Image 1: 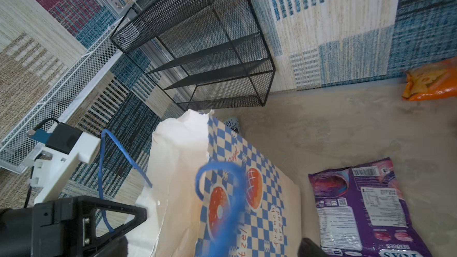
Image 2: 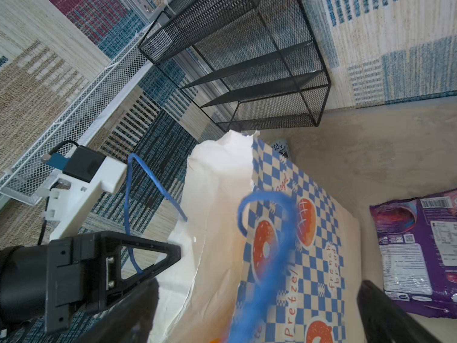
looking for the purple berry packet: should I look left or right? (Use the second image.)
right
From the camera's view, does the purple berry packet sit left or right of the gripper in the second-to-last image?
right
